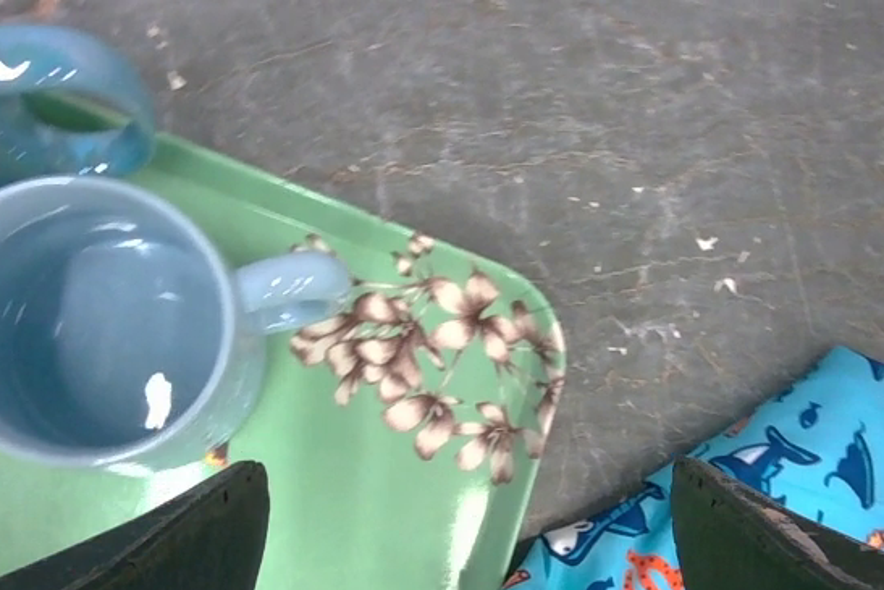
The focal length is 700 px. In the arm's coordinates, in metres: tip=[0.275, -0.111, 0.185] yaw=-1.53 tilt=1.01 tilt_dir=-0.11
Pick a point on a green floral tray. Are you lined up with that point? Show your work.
Green floral tray: pixel (395, 432)
Going straight down, the gripper lands at: (381, 472)
Gap right in the image ~ 0.006 m
Gap up in the image ~ 0.018 m
Image right, in the arm's axes = (cos(yaw), sin(yaw)) = (cos(-1.53), sin(-1.53)) = (0.041, -0.999)
Image up, in the arm's axes = (-sin(yaw), cos(yaw)) = (0.999, 0.041)
Move = gap right * image right + gap up * image up = 0.006 * (0.041, -0.999) + 0.018 * (0.999, 0.041) = (0.018, -0.005) m
Goal = tip + move = (0.275, -0.111) + (0.018, -0.005) = (0.293, -0.116) m
Distance to move = sqrt(0.018**2 + (-0.005)**2) = 0.019 m
Lined up (within 0.02 m)? 0.019 < 0.02, so yes
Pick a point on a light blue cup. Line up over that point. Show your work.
Light blue cup: pixel (89, 327)
Going straight down, the gripper lands at: (381, 472)
Gap right in the image ~ -0.122 m
Gap up in the image ~ 0.060 m
Image right, in the arm's axes = (cos(yaw), sin(yaw)) = (cos(-1.53), sin(-1.53)) = (0.041, -0.999)
Image up, in the arm's axes = (-sin(yaw), cos(yaw)) = (0.999, 0.041)
Move = gap right * image right + gap up * image up = -0.122 * (0.041, -0.999) + 0.060 * (0.999, 0.041) = (0.055, 0.124) m
Goal = tip + move = (0.275, -0.111) + (0.055, 0.124) = (0.330, 0.013) m
Distance to move = sqrt(0.055**2 + 0.124**2) = 0.136 m
Lined up to begin with (within 0.02 m)? 0.136 >= 0.02, so no
